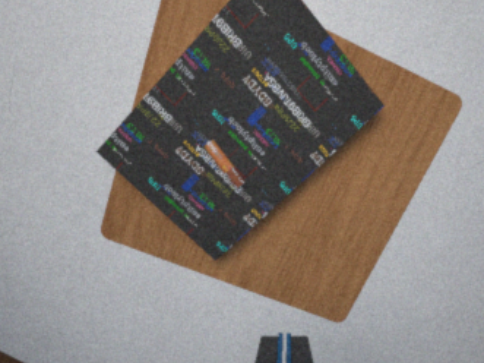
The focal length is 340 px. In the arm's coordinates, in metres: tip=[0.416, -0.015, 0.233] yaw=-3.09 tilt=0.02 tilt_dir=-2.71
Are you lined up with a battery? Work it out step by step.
Battery: pixel (224, 164)
Spot straight below the gripper: (280, 196)
Offset right in the picture ≈ -0.048 m
Offset up in the picture ≈ 0.028 m
Picture right, in the arm's axes = (cos(yaw), sin(yaw)) = (cos(-3.09), sin(-3.09)) = (-0.999, -0.052)
Picture up, in the arm's axes = (-sin(yaw), cos(yaw)) = (0.052, -0.999)
Move = offset right × picture right + offset up × picture up = -0.048 × (-0.999, -0.052) + 0.028 × (0.052, -0.999) = (0.049, -0.025) m
Target = tip + move = (0.416, -0.015) + (0.049, -0.025) = (0.465, -0.040) m
Length of the move = √(0.049² + (-0.025)²) = 0.055 m
Lined up (within 0.02 m)? 0.055 ≥ 0.02, so no
